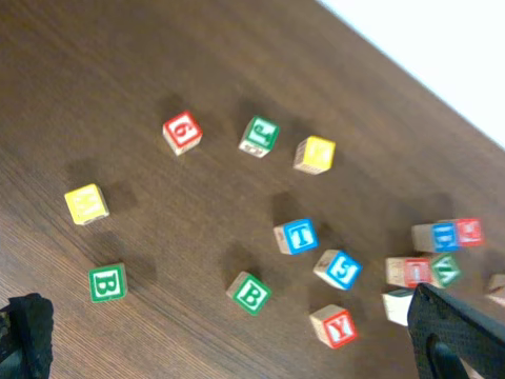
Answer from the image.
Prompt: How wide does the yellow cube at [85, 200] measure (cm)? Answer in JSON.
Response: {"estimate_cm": 3.3}

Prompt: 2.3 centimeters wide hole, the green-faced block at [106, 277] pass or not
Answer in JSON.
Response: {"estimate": false}

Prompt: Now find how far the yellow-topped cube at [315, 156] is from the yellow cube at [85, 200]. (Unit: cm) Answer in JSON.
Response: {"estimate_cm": 23.9}

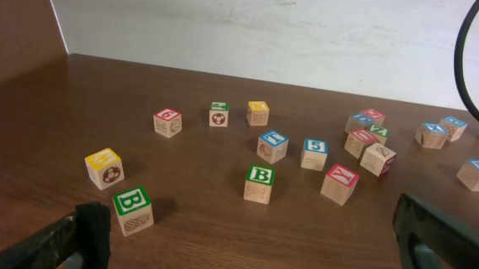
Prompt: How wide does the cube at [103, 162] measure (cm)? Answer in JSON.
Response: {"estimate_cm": 4.1}

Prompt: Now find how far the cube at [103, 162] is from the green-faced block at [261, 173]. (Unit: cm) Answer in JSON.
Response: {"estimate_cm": 18.2}

